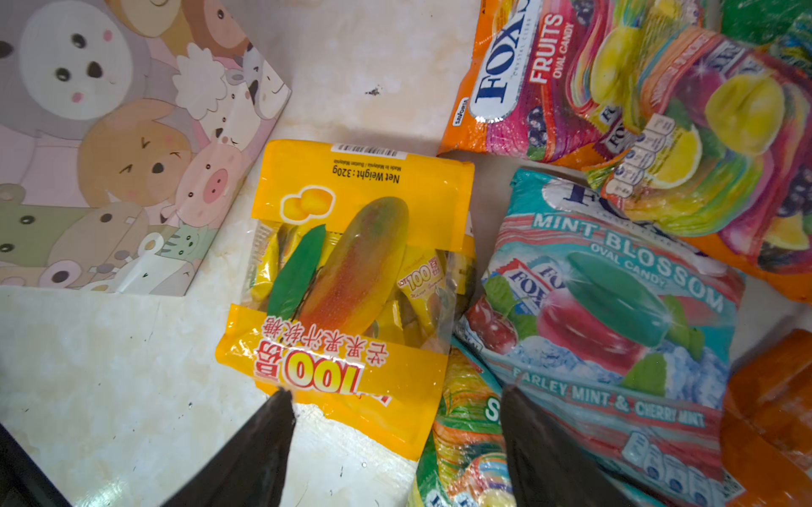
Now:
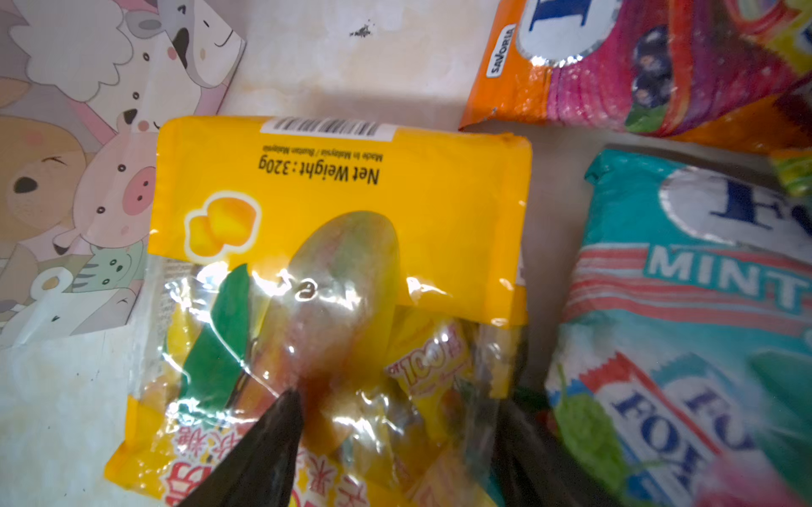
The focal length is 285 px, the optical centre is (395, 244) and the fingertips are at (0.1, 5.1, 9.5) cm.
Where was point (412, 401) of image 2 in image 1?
[411, 302]
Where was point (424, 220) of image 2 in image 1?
[422, 201]
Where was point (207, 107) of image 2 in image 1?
[263, 133]
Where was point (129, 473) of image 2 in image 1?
[237, 349]
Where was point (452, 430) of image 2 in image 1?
[434, 319]
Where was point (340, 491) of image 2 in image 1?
[369, 351]
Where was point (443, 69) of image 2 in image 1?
[426, 119]
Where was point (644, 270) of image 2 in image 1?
[531, 225]
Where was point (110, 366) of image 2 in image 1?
[164, 327]
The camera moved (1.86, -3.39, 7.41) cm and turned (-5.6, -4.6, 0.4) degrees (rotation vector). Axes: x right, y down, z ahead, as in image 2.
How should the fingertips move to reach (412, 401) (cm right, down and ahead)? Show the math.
Match in image 1: (411, 302)
Lens distortion: small
With the camera's turn undone = (411, 302) rotated by (5.6, 4.6, -0.4) degrees = (434, 274)
Disparity in y = 274 − 401 = -127 px
Pixels from centre = 274 − 244 = 30 px
Depth = (focal length × move down − pixels from centre × move ahead) / disparity = (285 × (-3.39) − 30 × 7.41) / (-127) = (-966.15 − 222.3) / (-127) = -1188.45 / (-127) = 9.4 cm
Right of the camera ≈ 0.6 cm
Down from the camera ≈ 4.9 cm
From the fingertips = (right, down, depth) − fingertips = (0.6, 4.9, 9.4) − (0.1, 5.1, 9.5) = (0.5, -0.2, -0.1) cm
Between the fingers? yes
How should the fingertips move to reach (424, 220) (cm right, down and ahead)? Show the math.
Match in image 1: (422, 201)
Lens distortion: small, but non-square pixels can throw off triangulation
Depth by eye ≈ 8.2 cm
Right of the camera = (x − centre x) × depth / focal length = (424 − 395) × 8.2 / 285 = 0.8 cm
Down from the camera = (y − centre y) × depth / focal length = (220 − 244) × 8.2 / 285 = -0.7 cm
From the fingertips = (right, down, depth) − fingertips = (0.8, -0.7, 8.2) − (0.1, 5.1, 9.5) = (0.7, -5.8, -1.3) cm
Between the fingers? no
